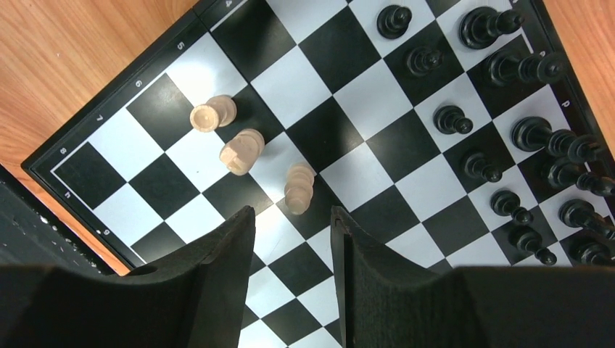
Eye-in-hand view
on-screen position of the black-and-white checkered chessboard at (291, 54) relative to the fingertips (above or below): above
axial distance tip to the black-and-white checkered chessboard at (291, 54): 0.07 metres
